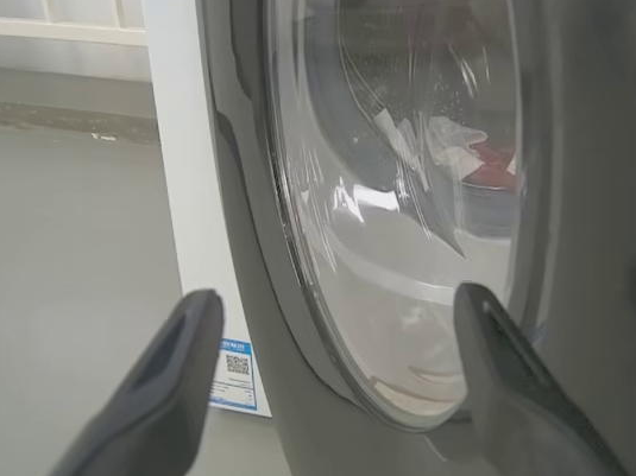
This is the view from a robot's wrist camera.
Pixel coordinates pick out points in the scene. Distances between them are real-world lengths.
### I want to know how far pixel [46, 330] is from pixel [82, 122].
0.775 m.

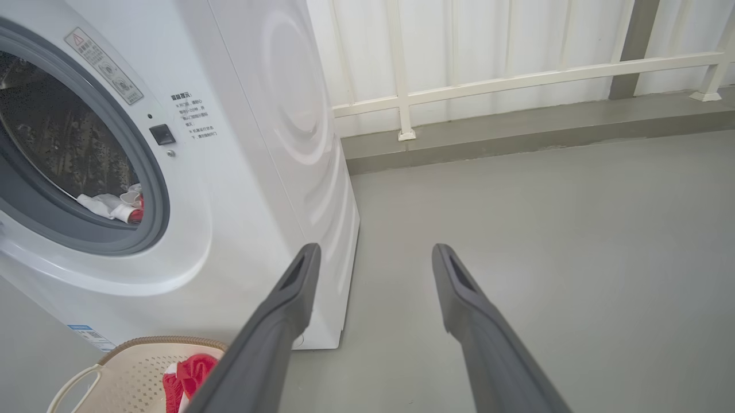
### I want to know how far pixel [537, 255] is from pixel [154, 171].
0.779 m.

